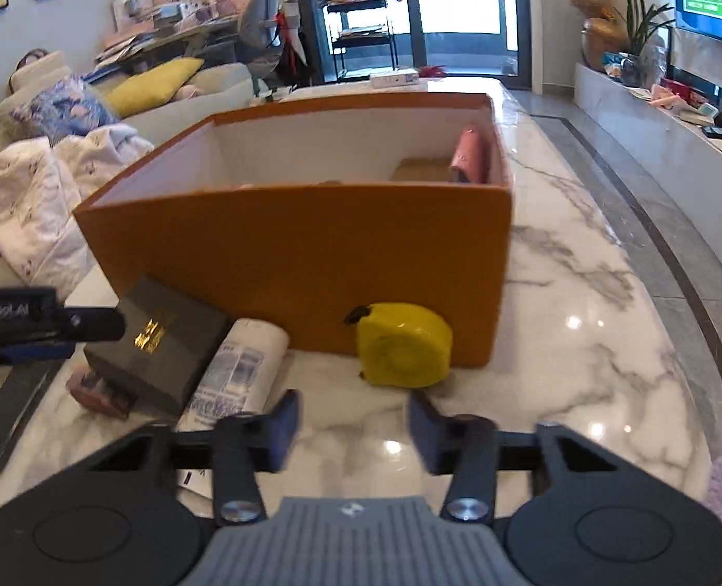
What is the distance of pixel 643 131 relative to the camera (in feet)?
4.236

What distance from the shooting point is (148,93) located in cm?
132.5

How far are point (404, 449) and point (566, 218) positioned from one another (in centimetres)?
28.9

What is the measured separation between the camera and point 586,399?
200mm

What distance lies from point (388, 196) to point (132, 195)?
0.250 m

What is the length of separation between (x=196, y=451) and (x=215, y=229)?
15.1 centimetres

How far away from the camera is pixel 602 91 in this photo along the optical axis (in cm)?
166.8

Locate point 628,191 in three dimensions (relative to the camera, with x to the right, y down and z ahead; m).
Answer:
(1.027, -0.399, 1.199)

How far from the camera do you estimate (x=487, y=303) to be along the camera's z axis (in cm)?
19.2

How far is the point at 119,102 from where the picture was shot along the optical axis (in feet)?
4.353

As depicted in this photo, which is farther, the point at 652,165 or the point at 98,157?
the point at 652,165

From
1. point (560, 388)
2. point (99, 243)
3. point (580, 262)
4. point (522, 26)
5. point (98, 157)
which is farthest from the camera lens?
point (522, 26)

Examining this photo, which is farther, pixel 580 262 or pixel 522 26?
pixel 522 26

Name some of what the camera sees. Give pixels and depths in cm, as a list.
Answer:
- low TV bench (651, 134): 122.3 cm
- yellow tape measure (403, 346): 19.8 cm
- orange box (309, 252): 20.0 cm
- dark grey box (159, 343): 22.0 cm
- white wrapped roll (237, 366): 22.1 cm
- small white box (392, 78): 88.4 cm

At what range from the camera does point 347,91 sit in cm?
90.6

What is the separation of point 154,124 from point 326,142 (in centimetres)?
107.7

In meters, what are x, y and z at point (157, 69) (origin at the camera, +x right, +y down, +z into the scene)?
(-0.972, -1.092, 1.460)

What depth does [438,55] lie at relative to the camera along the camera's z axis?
2.560m
